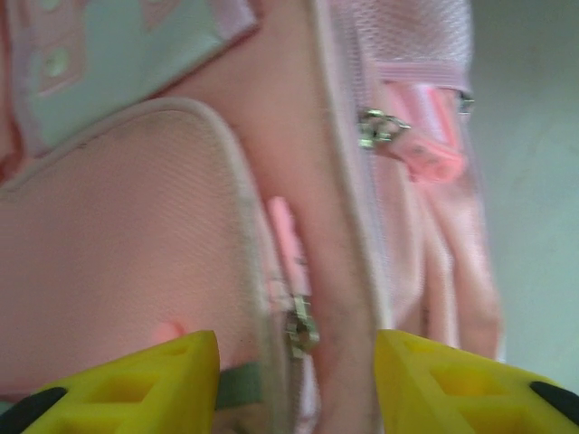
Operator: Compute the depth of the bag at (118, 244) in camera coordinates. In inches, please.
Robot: 5.0
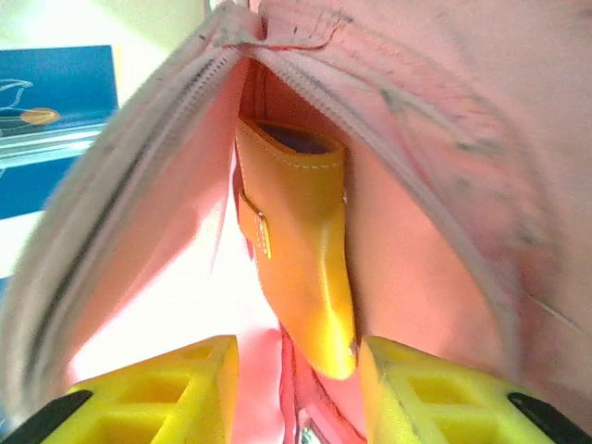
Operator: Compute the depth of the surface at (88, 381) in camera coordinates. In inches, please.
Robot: 2.7
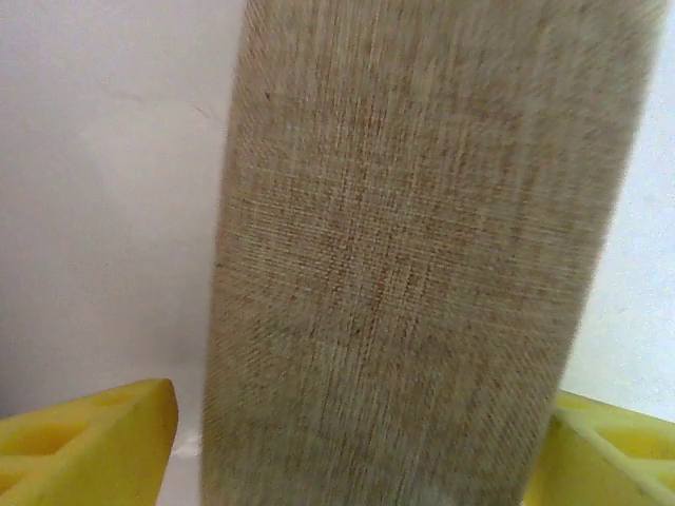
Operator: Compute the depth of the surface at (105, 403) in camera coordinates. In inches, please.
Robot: 3.1
